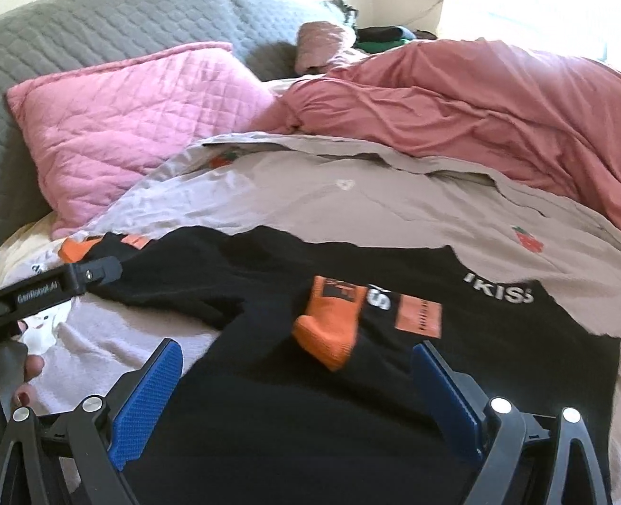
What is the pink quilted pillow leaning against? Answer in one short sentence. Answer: The pink quilted pillow is leaning against the grey headboard.
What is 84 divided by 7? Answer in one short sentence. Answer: 84 divided by 7 is 12.
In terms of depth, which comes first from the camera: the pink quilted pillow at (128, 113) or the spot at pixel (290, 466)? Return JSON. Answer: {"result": "spot at pixel (290, 466)"}
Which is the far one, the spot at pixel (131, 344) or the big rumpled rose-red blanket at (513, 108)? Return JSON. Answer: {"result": "big rumpled rose-red blanket at (513, 108)"}
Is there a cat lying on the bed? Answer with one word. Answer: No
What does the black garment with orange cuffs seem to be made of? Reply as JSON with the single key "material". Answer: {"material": "fabric"}
